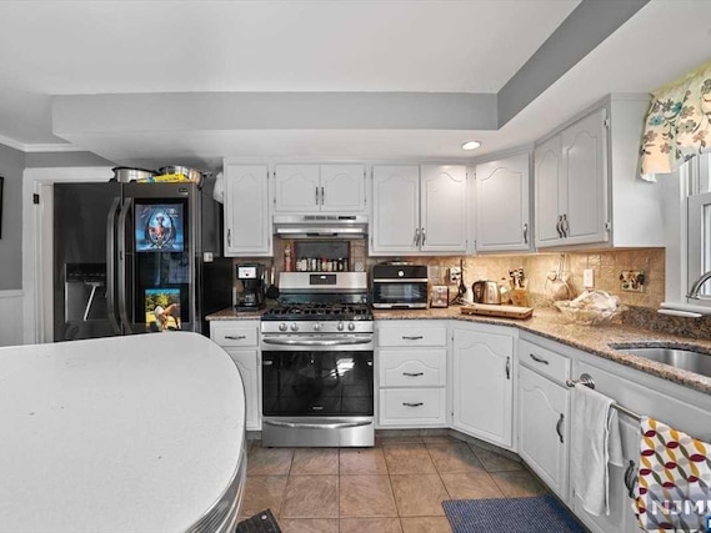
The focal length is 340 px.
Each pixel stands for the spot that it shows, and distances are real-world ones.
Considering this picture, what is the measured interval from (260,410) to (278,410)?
136 mm

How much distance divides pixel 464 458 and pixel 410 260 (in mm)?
1529

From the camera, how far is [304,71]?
6.26 feet

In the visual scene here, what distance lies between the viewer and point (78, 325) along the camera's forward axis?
2564mm

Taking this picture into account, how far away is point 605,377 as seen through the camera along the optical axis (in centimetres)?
146

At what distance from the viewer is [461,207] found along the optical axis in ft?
8.94

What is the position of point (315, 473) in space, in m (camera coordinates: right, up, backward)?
(-0.24, -1.25, -2.06)

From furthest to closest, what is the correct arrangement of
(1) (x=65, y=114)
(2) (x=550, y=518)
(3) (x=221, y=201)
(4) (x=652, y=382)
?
1. (3) (x=221, y=201)
2. (1) (x=65, y=114)
3. (2) (x=550, y=518)
4. (4) (x=652, y=382)

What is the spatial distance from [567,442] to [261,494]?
160cm

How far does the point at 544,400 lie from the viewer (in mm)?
1867

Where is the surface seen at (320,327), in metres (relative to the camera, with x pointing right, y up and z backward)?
(-0.24, -0.42, -2.36)

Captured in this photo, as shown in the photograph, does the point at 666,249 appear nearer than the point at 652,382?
No

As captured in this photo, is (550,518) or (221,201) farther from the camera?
(221,201)

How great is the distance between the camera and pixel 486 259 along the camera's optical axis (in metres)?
3.00

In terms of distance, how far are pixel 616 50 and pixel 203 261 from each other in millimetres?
2489

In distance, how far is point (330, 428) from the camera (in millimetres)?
2322

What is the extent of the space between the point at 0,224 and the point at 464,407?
374 cm

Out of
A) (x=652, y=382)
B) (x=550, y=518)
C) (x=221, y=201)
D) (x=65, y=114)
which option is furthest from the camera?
(x=221, y=201)

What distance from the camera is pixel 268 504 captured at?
1793mm

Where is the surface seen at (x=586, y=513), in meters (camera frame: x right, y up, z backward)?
(1.04, -1.12, -1.58)

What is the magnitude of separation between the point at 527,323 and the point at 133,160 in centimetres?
305

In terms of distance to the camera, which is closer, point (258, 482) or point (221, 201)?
point (258, 482)

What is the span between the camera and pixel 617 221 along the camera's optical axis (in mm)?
1789
